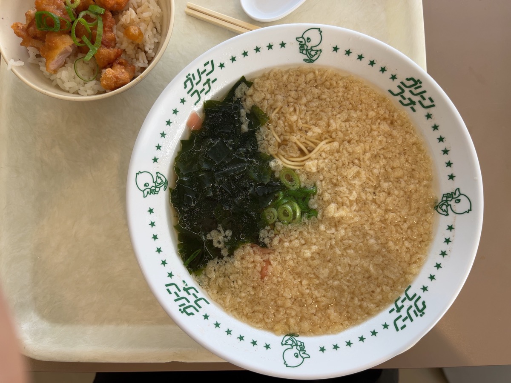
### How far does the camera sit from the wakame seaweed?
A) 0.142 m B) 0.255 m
B)

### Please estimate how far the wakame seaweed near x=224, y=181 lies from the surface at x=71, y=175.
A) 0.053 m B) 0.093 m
B)

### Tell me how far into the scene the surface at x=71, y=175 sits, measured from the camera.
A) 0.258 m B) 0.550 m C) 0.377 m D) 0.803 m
A)

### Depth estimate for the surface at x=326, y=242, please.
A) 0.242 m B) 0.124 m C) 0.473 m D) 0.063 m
A)

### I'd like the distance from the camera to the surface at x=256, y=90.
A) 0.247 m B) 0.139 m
A)

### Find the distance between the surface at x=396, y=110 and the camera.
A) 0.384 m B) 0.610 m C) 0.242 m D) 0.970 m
C)

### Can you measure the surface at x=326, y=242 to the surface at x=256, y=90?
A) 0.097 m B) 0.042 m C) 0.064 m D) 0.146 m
A)

